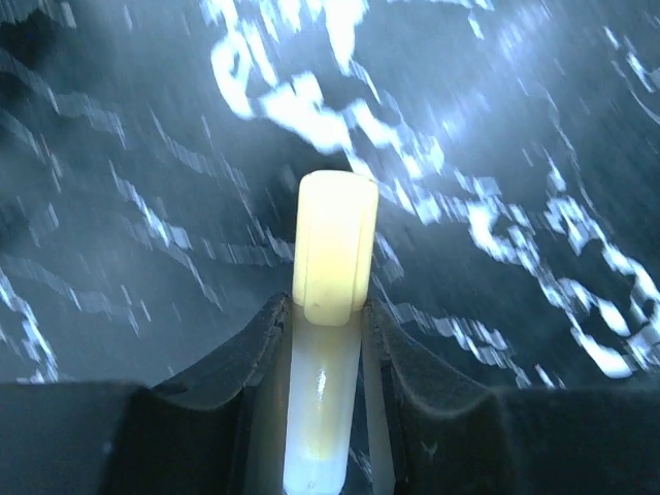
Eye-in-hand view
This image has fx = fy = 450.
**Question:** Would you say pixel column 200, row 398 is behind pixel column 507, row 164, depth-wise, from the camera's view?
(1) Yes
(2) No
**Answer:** 2

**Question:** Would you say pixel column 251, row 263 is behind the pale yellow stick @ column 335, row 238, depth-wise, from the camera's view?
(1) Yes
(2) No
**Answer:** 1

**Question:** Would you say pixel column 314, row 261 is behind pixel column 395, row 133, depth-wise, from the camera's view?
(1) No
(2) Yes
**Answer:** 1

